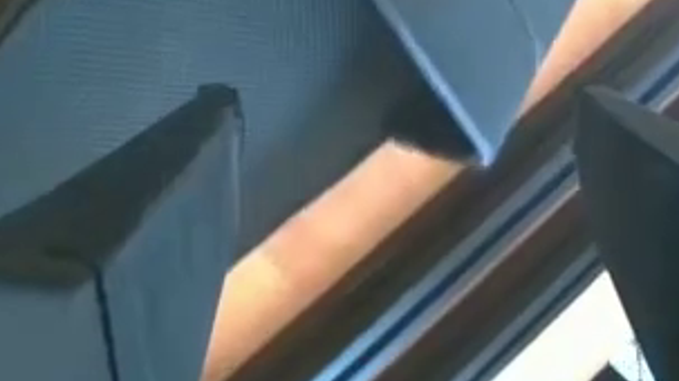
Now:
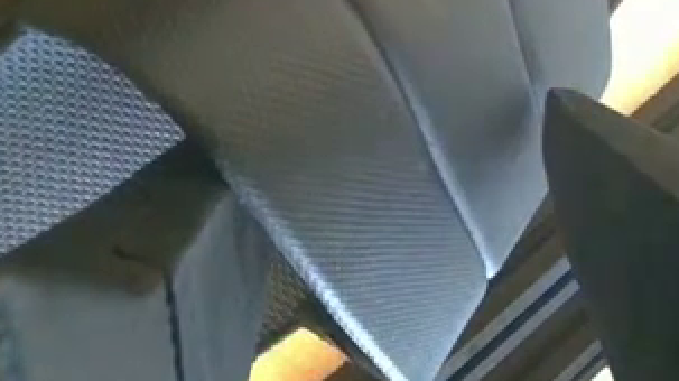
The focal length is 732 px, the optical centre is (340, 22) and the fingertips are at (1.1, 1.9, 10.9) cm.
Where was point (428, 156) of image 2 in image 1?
out of view
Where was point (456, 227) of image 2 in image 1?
[520, 4]
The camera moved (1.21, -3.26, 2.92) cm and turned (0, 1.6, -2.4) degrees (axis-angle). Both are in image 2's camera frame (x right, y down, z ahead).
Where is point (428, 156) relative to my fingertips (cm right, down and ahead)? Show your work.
Match in image 1: out of view, so can't triangulate
Depth ≈ 10.2 cm
Right of the camera = (x − centre x) × depth ÷ focal length = (428 − 340) × 10.2 ÷ 732 = 1.2 cm
Down from the camera = (y − centre y) × depth ÷ focal length = (156 − 22) × 10.2 ÷ 732 = 1.9 cm
Offset = (right, down, depth) − fingertips = (1.2, 1.9, 10.2) − (1.1, 1.9, 10.9) = (0.1, 0.0, -0.7) cm
Between the fingers? yes
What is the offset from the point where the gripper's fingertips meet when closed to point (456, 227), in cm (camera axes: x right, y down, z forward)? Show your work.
Match in image 1: (520, 4)
Lens distortion: small
Corrected for the turn = (520, 4) rotated by (0, -1.6, 2.4) degrees = (499, 11)
Shift in y = 11 − 227 = -216 px
Pixels from centre = 11 − 22 = -11 px
Depth = (focal length × move down − pixels from centre × move ahead) ÷ shift = (732 × (-3.26) − (-11) × 2.92) ÷ (-216) = (-2386.32 − (-32.12)) ÷ (-216) = -2354.2 ÷ (-216) = 10.9 cm
Right of the camera = (x − centre x) × depth ÷ focal length = (456 − 340) × 10.9 ÷ 732 = 1.7 cm
Down from the camera = (y − centre y) × depth ÷ focal length = (227 − 22) × 10.9 ÷ 732 = 3.1 cm
Offset = (right, down, depth) − fingertips = (1.7, 3.1, 10.9) − (1.1, 1.9, 10.9) = (0.6, 1.2, 0.0) cm
Between the fingers? maybe
